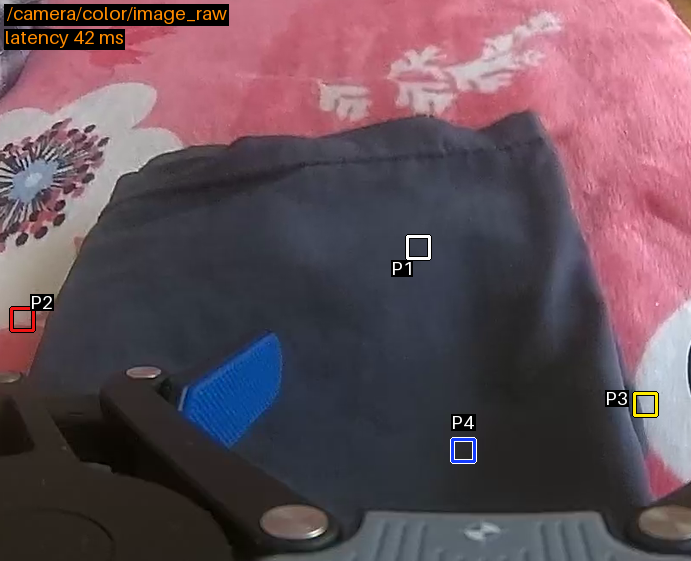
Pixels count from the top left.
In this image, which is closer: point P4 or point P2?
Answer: Point P4
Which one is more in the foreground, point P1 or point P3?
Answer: Point P3
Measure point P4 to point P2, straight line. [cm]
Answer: 26.6 centimeters
